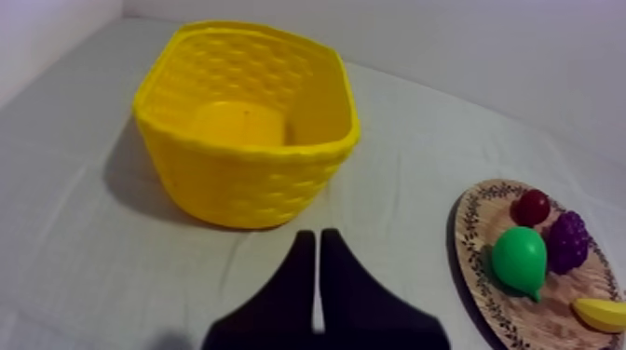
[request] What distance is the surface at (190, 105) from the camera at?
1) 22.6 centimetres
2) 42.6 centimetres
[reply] 2)
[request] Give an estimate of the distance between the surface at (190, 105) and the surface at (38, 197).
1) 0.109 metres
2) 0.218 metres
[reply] 2)
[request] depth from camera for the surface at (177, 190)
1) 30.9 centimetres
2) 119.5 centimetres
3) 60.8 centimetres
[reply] 1)
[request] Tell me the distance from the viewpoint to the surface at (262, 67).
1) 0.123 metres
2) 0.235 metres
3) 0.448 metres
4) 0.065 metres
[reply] 3)
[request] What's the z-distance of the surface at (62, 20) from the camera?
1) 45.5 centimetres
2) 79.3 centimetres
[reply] 1)
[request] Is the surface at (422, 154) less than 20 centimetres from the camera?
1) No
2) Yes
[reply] 1)
